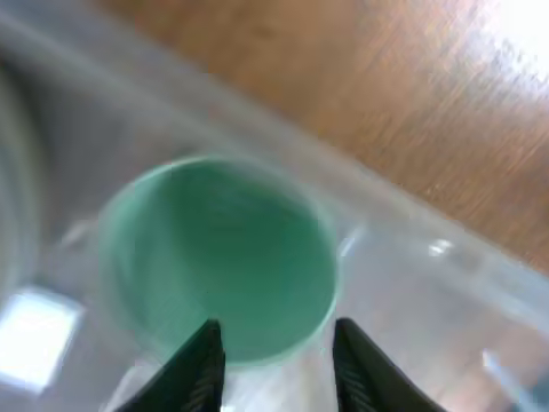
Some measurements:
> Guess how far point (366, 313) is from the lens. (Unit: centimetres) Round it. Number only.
24
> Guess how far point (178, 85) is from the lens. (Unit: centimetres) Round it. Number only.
18
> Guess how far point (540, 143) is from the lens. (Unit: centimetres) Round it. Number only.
20
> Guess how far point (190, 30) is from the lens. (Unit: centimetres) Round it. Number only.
18
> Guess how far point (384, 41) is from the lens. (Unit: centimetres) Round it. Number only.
18
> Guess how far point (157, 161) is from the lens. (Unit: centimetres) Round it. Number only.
20
